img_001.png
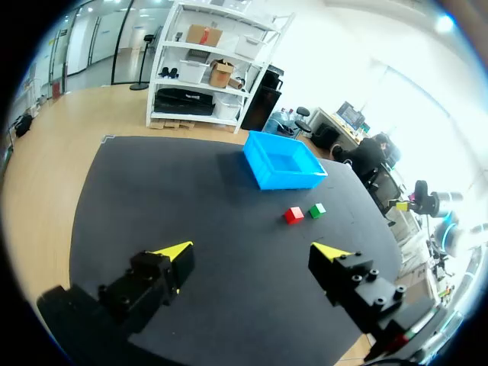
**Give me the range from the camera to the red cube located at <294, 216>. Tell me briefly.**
Somewhere near 35.3cm.

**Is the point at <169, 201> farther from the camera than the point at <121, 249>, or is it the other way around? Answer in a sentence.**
That would be the point at <169, 201>.

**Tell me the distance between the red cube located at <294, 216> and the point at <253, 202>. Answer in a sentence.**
It comes to 9.8cm.

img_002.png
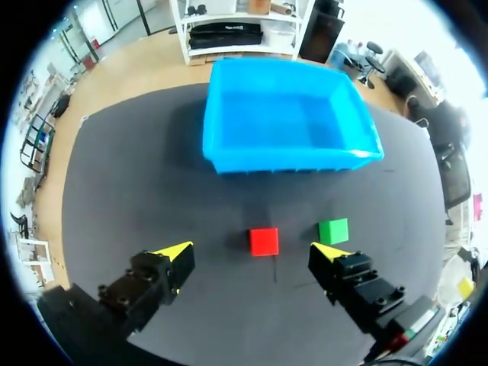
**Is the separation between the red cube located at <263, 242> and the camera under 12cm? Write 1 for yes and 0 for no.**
0

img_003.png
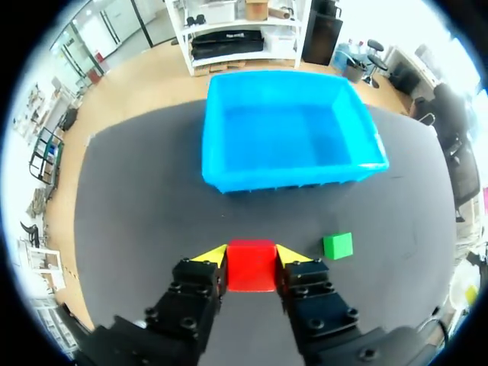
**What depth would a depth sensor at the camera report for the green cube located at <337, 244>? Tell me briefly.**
Looks like 16.8cm.

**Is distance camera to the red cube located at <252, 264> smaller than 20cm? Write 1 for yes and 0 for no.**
1

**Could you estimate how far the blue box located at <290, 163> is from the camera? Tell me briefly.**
About 22.5cm.

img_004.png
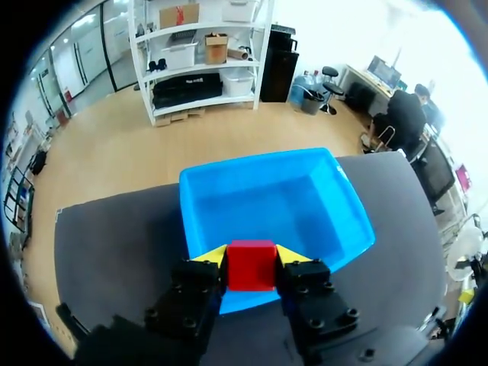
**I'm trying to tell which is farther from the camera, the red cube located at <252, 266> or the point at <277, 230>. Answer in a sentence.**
I'd go with the point at <277, 230>.

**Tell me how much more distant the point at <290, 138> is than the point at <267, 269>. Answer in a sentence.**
It's 133.4cm deeper.

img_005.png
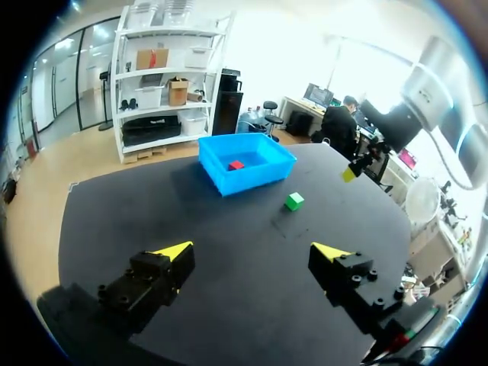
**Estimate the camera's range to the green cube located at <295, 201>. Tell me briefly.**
About 36.3cm from the camera.

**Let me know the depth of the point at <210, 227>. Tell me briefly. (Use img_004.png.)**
Depth: 21.9cm.

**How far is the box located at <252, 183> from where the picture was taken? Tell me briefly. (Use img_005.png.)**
39.0cm, roughly.

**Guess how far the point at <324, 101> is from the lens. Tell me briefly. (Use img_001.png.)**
Somewhere near 240.9cm.

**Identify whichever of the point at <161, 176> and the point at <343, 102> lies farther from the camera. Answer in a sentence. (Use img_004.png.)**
It would be the point at <343, 102>.

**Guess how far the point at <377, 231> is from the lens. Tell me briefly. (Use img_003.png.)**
Looks like 19.5cm.

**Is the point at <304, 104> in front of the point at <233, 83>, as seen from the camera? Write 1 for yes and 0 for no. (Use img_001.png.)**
0

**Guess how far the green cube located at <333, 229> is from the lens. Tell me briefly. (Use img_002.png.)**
17.4cm.

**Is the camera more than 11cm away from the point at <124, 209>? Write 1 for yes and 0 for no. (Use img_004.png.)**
1

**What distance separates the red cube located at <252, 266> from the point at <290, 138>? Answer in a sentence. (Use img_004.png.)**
The distance is about 147.1cm.

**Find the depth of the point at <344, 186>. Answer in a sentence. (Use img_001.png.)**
I'd estimate 63.8cm.

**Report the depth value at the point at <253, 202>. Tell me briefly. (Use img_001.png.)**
Close to 36.7cm.

